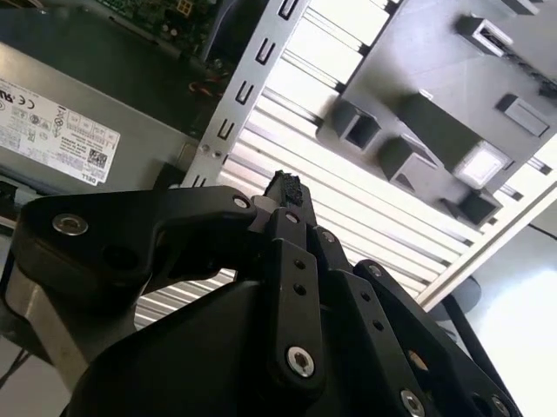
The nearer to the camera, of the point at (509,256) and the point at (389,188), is the point at (389,188).
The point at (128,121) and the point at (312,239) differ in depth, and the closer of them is the point at (312,239).
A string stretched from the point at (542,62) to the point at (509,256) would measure 147.5 cm.
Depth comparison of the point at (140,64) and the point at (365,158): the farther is the point at (365,158).
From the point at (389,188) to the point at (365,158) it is 5.2 cm.
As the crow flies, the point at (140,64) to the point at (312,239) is 21.3 cm.
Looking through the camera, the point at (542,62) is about 31.6 cm away.
